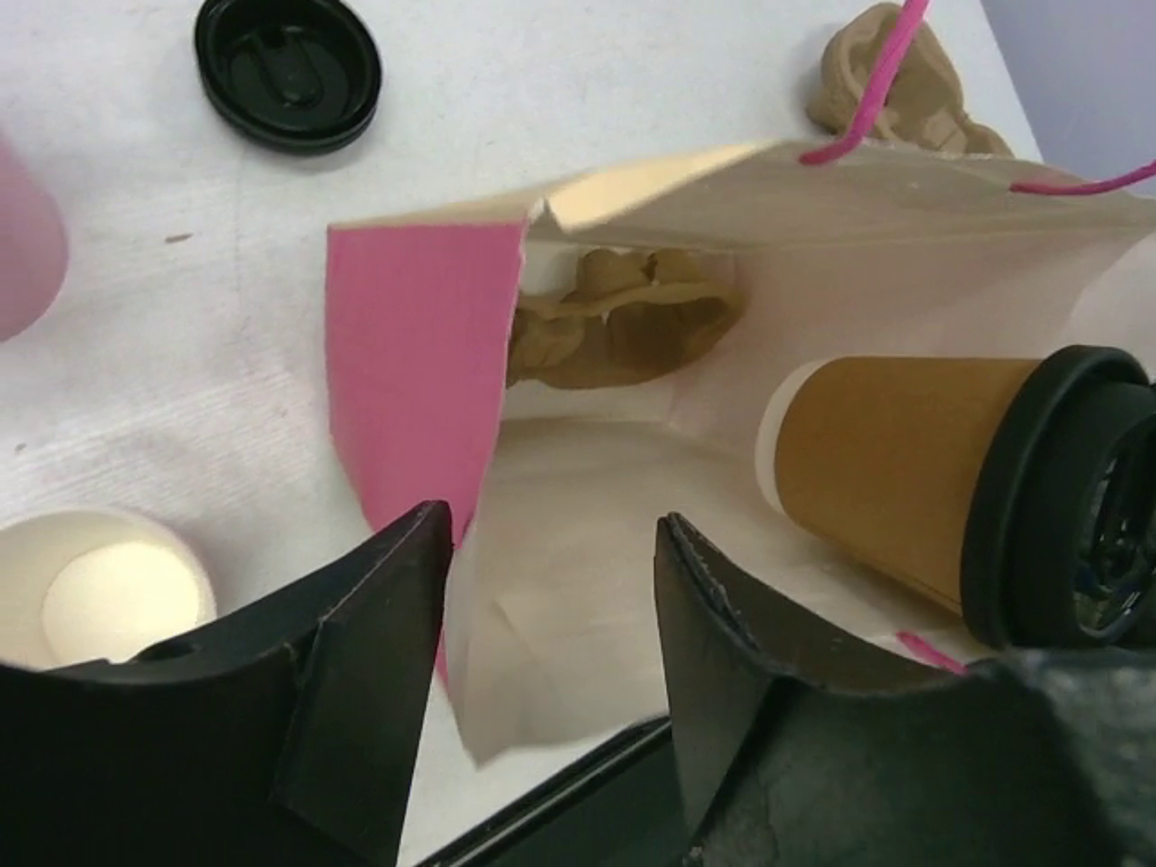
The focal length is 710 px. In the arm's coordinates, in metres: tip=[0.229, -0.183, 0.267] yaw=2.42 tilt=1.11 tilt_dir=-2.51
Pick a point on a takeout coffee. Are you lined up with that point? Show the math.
Takeout coffee: at (988, 483)
Spot straight below the gripper: (379, 550)
Error right in the image ~ 0.103 m
Error up in the image ~ 0.011 m
Image right, in the arm's axes = (cos(yaw), sin(yaw)) = (cos(2.42), sin(2.42)) = (-0.751, 0.661)
Image up, in the arm's axes = (-sin(yaw), cos(yaw)) = (-0.661, -0.751)
Move = error right * image right + error up * image up = 0.103 * (-0.751, 0.661) + 0.011 * (-0.661, -0.751) = (-0.085, 0.060) m
Target = tip + move = (0.229, -0.183) + (-0.085, 0.060) = (0.144, -0.123) m
Length of the move = sqrt((-0.085)**2 + 0.060**2) = 0.104 m
Lined up (within 0.02 m)? 0.104 >= 0.02, so no
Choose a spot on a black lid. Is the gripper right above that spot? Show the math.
Black lid: at (291, 67)
Spot straight below the gripper: (379, 550)
Error right in the image ~ -0.064 m
Error up in the image ~ 0.251 m
Image right, in the arm's axes = (cos(yaw), sin(yaw)) = (cos(2.42), sin(2.42)) = (-0.751, 0.661)
Image up, in the arm's axes = (-sin(yaw), cos(yaw)) = (-0.661, -0.751)
Move = error right * image right + error up * image up = -0.064 * (-0.751, 0.661) + 0.251 * (-0.661, -0.751) = (-0.118, -0.231) m
Target = tip + move = (0.229, -0.183) + (-0.118, -0.231) = (0.111, -0.414) m
Length of the move = sqrt((-0.118)**2 + (-0.231)**2) = 0.259 m
Lined up (within 0.02 m)? 0.259 >= 0.02, so no
